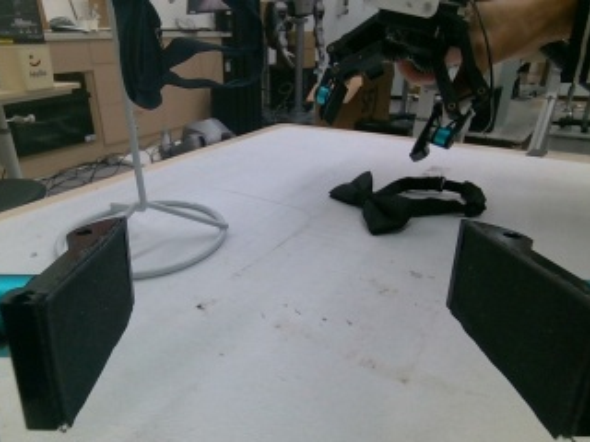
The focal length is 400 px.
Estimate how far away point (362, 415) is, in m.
0.172
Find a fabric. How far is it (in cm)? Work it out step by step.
Pixel: (389, 209)
Edge pixels: (341, 201), (482, 212)
Size in pixels = √((482 − 341)² + (212 − 201)²) = 141 px
Real size ≈ 12.3 cm
Depth = focal length × real size / size in pixels = 400 × 12.3 / 141 = 34.9 cm
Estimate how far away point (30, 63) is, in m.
1.375
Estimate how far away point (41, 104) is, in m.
2.460
